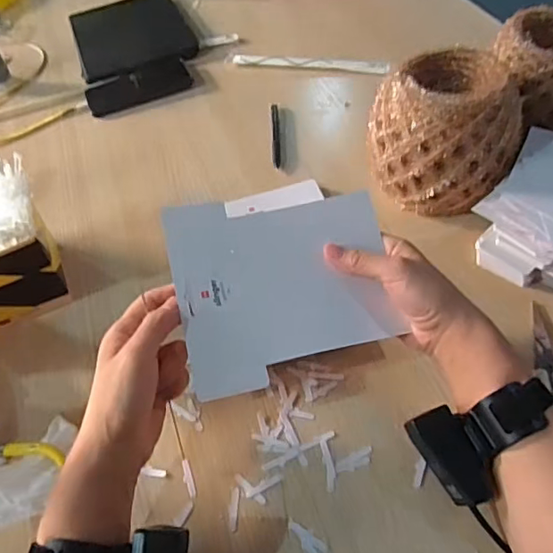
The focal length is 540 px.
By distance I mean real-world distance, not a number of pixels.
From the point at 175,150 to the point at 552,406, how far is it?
0.544 m

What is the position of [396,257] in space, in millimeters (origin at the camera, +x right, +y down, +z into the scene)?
(95, -15, 424)

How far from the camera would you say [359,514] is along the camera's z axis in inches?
16.09

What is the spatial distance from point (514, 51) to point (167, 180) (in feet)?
1.415

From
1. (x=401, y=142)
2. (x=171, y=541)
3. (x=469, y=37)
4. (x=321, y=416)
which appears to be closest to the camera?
(x=171, y=541)

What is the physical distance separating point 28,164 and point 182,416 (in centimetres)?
43.6

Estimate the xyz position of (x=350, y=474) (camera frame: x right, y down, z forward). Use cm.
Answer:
(5.9, 15.8, 42.8)

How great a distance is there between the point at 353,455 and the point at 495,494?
0.356ft

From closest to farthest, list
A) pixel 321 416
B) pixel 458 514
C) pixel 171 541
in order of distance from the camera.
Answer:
pixel 171 541, pixel 458 514, pixel 321 416

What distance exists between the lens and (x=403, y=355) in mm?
493

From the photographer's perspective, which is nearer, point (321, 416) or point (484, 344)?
point (484, 344)

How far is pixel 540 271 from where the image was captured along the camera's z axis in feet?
1.727

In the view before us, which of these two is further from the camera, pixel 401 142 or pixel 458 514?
pixel 401 142

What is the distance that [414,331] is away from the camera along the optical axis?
0.433m

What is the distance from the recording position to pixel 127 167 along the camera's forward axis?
0.705 m

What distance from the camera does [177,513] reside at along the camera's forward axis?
420 millimetres

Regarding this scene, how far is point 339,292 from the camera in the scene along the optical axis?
44.9 cm

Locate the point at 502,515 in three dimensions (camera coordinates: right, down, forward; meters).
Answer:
(0.162, 0.171, 0.385)

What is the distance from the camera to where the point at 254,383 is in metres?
0.405

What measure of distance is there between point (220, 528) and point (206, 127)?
52.5cm

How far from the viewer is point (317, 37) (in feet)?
2.900

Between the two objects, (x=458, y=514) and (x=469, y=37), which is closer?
(x=458, y=514)

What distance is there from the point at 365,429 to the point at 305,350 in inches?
3.52
